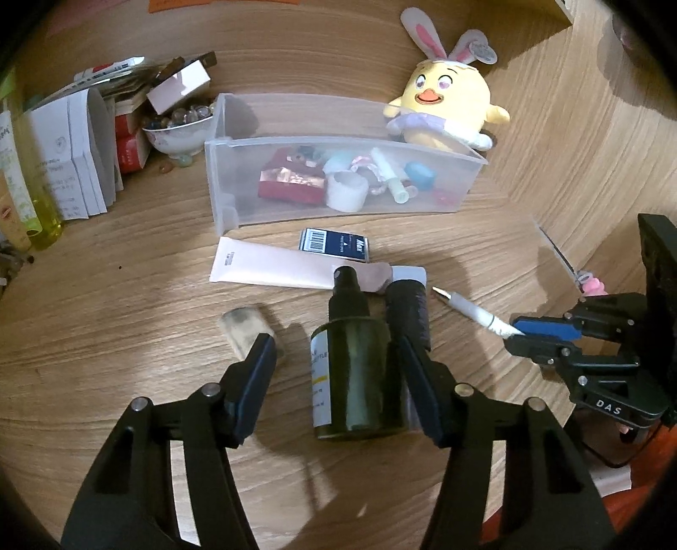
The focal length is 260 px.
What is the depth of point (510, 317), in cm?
18.5
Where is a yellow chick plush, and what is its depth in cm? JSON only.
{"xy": [445, 102], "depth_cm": 28.9}
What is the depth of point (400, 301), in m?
0.144
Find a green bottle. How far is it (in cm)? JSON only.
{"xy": [356, 383], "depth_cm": 9.7}
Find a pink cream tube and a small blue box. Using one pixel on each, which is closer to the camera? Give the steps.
Pink cream tube: pixel (238, 262), depth: about 16.4 cm
Small blue box: pixel (320, 241), depth: about 19.1 cm
Comparison: 16.4 < 19.1
Closer to the camera: pink cream tube
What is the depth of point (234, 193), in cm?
16.6
